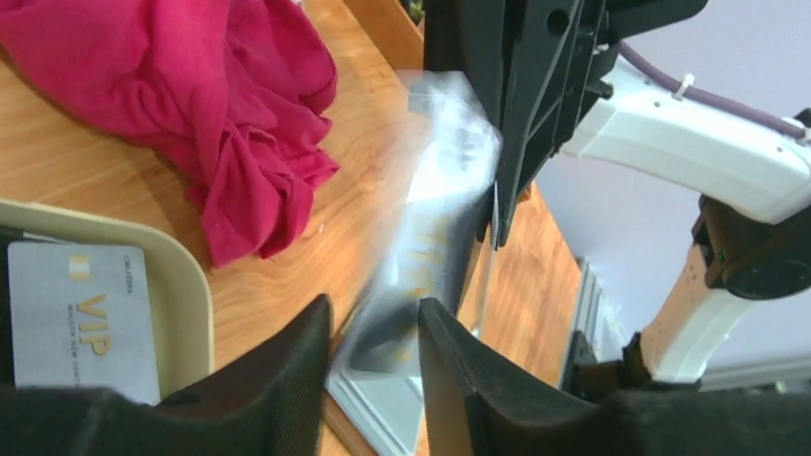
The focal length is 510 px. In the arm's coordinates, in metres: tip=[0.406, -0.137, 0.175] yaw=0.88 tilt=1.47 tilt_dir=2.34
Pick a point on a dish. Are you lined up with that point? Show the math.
Dish: pixel (187, 290)
Where the gripper would land if lowered vertically: (366, 302)
Error right in the image ≈ 0.002 m
Error up in the image ≈ 0.045 m
Image right, in the arm's axes = (cos(yaw), sin(yaw)) = (cos(0.88), sin(0.88)) = (0.637, 0.771)
Image up, in the arm's axes = (-sin(yaw), cos(yaw)) = (-0.771, 0.637)
Move = error right · image right + error up · image up = 0.002 · (0.637, 0.771) + 0.045 · (-0.771, 0.637) = (-0.033, 0.030) m
Goal = tip + move = (0.406, -0.137) + (-0.033, 0.030) = (0.373, -0.107) m
Length of the move = √((-0.033)² + 0.030²) = 0.045 m
Lined up (within 0.02 m)? 0.045 ≥ 0.02, so no
